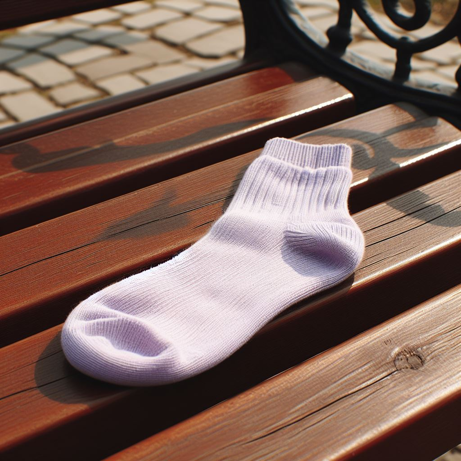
camera-nearest of point x=247, y=114 and the sock at x=225, y=273:
the sock at x=225, y=273
camera range to the ribbed sock cuff at x=308, y=153:
67.8cm
nearest to cam (the sock toe at x=118, y=347|the stone paver at x=113, y=66):
the sock toe
range to the sock heel at x=327, y=243:
58.1cm
distance the stone paver at x=113, y=66 to the sock heel at x=327, y=243:
81.7cm
